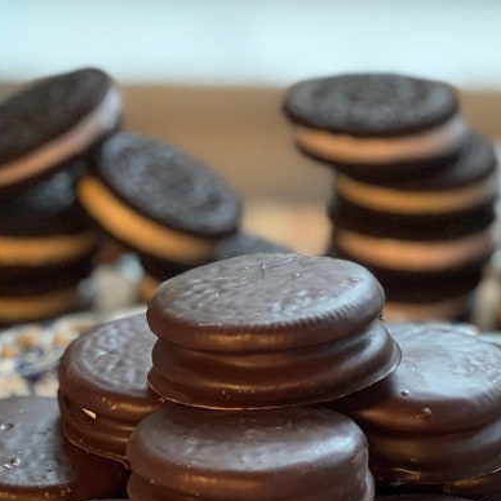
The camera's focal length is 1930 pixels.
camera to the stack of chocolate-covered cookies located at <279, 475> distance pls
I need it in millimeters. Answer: approx. 372 mm
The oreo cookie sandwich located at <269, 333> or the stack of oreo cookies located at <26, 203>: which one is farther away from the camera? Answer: the stack of oreo cookies
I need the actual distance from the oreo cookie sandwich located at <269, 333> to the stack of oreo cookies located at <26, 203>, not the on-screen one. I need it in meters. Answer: approx. 0.220 m
